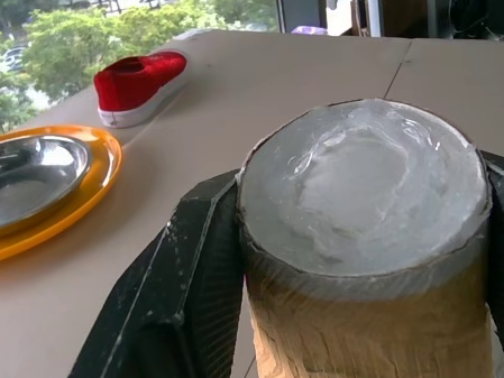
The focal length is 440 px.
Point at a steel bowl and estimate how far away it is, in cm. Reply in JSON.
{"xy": [7, 182], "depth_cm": 44.7}
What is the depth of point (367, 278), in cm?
7.1
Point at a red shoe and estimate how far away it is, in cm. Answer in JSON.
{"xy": [141, 84], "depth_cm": 54.4}
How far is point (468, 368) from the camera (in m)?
0.09
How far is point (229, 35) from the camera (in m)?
0.82
